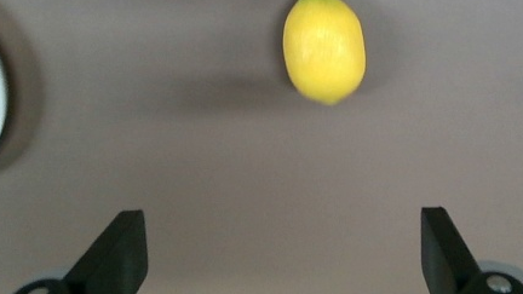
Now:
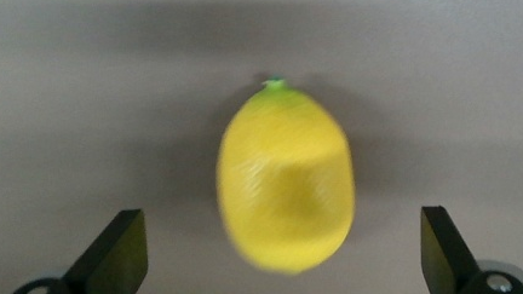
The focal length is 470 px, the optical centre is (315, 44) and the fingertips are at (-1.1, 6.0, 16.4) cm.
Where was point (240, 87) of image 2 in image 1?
out of view
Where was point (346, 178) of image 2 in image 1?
[360, 45]
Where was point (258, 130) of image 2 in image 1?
[306, 14]
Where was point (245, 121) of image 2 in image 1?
[298, 10]
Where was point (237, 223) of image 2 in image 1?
[295, 69]
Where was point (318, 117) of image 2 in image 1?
[342, 8]
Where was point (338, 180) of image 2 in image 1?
[356, 44]
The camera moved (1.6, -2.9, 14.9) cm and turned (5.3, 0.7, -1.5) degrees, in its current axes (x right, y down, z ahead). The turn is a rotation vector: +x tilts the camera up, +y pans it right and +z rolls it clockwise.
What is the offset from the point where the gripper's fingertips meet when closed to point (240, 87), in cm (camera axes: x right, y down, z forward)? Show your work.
Same point in image 1: out of view, so can't triangulate
Depth by eye ≈ 25.4 cm
Right of the camera = (x - centre x) · depth / focal length = (240 - 315) · 25.4 / 470 = -4.1 cm
Down from the camera = (y - centre y) · depth / focal length = (87 - 44) · 25.4 / 470 = 2.3 cm
From the fingertips = (right, down, depth) - fingertips = (-4.1, 2.3, 25.4) - (-1.1, 6.0, 16.4) = (-3.0, -3.7, 9.0) cm
Between the fingers? no
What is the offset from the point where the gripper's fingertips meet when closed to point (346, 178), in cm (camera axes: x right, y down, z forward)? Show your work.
Same point in image 1: (360, 45)
Lens distortion: small
Corrected for the turn = (360, 45) rotated by (-5.3, -0.7, 1.5) degrees = (354, 90)
Shift in y = 90 - 178 = -88 px
Pixels from centre = 90 - 44 = 46 px
Depth = (focal length · move down - pixels from centre · move ahead) / shift = (470 · (-2.9) - 46 · 14.9) / (-88) = (-1363 - 685.4) / (-88) = -2048.4 / (-88) = 23.3 cm
Right of the camera = (x - centre x) · depth / focal length = (346 - 315) · 23.3 / 470 = 1.5 cm
Down from the camera = (y - centre y) · depth / focal length = (178 - 44) · 23.3 / 470 = 6.6 cm
From the fingertips = (right, down, depth) - fingertips = (1.5, 6.6, 23.3) - (-1.1, 6.0, 16.4) = (2.6, 0.6, 6.9) cm
Between the fingers? no
